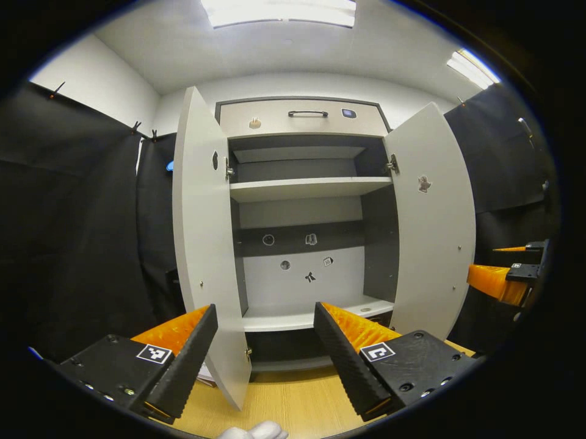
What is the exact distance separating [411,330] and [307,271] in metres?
0.463

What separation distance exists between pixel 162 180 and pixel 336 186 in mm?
836

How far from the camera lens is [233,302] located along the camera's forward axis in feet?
1.287

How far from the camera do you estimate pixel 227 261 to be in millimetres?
391

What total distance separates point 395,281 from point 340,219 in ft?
1.138

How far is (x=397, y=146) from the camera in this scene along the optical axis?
1.440 ft

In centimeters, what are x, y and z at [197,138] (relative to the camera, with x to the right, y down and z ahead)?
(-14.0, -14.1, 24.5)

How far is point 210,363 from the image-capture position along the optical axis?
199 mm

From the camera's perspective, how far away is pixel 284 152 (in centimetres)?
62.0

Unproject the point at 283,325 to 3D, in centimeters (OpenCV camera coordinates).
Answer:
(-1.7, 33.0, 46.6)

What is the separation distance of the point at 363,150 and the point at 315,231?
1.280ft

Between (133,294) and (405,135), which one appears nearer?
(405,135)

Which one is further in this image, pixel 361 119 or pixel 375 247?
pixel 375 247

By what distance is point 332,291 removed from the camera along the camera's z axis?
0.739m

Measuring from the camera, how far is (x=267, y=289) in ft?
2.322

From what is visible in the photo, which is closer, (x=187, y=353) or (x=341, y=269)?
(x=187, y=353)

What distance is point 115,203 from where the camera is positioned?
59.8 centimetres
